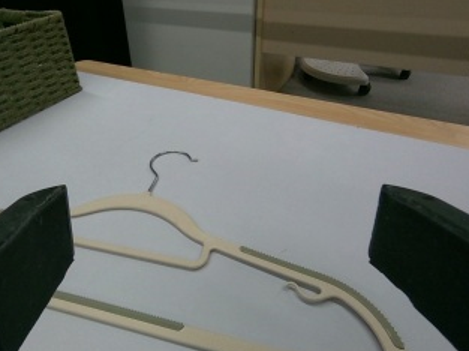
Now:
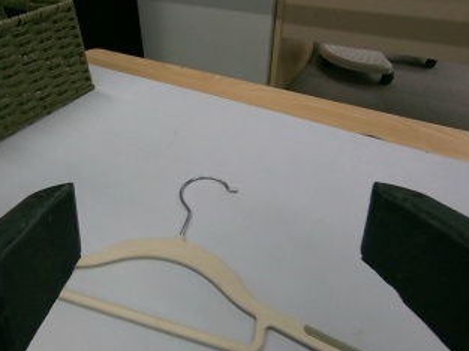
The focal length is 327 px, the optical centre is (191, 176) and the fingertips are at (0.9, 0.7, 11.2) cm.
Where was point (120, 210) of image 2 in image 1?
[100, 177]
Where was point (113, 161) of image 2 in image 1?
[96, 143]
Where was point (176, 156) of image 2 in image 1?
[149, 137]
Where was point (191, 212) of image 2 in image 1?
[158, 176]
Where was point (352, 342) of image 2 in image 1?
[277, 256]
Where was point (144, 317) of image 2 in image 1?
[114, 247]
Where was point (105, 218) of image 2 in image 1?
[87, 183]
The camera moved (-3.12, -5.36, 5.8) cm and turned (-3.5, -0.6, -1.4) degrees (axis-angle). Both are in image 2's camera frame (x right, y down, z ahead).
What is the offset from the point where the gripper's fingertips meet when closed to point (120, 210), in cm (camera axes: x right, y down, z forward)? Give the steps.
Same point in image 1: (100, 177)
Lens distortion: small
With the camera's turn undone = (100, 177) rotated by (3.5, 0.6, 1.4) degrees = (104, 155)
Disparity in y = 155 − 210 = -55 px
Pixels from centre = 155 − 176 = -21 px
Depth = (focal length × move down − pixels from centre × move ahead) / disparity = (327 × (-5.36) − (-21) × 5.8) / (-55) = (-1752.72 − (-121.8)) / (-55) = -1630.92 / (-55) = 29.7 cm
Right of the camera = (x − centre x) × depth / focal length = (120 − 191) × 29.7 / 327 = -6.4 cm
Down from the camera = (y − centre y) × depth / focal length = (210 − 176) × 29.7 / 327 = 3.1 cm
Offset = (right, down, depth) − fingertips = (-6.4, 3.1, 29.7) − (0.9, 0.7, 11.2) = (-7.3, 2.4, 18.5) cm
Between the fingers? no
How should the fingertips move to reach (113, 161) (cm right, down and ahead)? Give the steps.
Same point in image 1: (96, 143)
Lens distortion: small
With the camera's turn undone = (96, 143) rotated by (3.5, 0.6, 1.4) degrees = (100, 121)
Disparity in y = 121 − 161 = -40 px
Pixels from centre = 121 − 176 = -55 px
Depth = (focal length × move down − pixels from centre × move ahead) / disparity = (327 × (-5.36) − (-55) × 5.8) / (-40) = (-1752.72 − (-319)) / (-40) = -1433.72 / (-40) = 35.8 cm
Right of the camera = (x − centre x) × depth / focal length = (113 − 191) × 35.8 / 327 = -8.5 cm
Down from the camera = (y − centre y) × depth / focal length = (161 − 176) × 35.8 / 327 = -1.6 cm
Offset = (right, down, depth) − fingertips = (-8.5, -1.6, 35.8) − (0.9, 0.7, 11.2) = (-9.4, -2.3, 24.6) cm
Between the fingers? no
